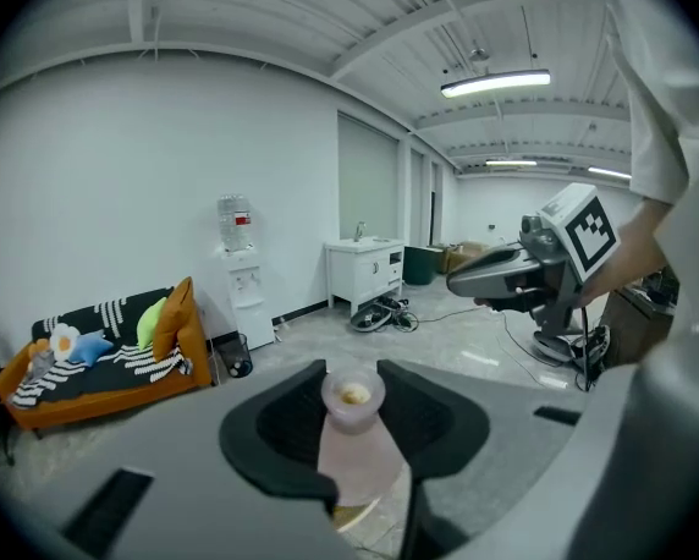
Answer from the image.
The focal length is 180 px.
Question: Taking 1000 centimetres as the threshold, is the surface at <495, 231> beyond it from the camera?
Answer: No

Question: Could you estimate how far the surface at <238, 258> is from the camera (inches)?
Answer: It's 50.3 inches away.

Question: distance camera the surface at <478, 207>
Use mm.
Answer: Its depth is about 4919 millimetres.

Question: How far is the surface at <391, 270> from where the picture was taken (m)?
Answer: About 2.390 metres from the camera.

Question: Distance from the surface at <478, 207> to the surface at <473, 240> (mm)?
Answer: roughly 1086 millimetres

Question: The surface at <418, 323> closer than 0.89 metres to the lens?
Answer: No

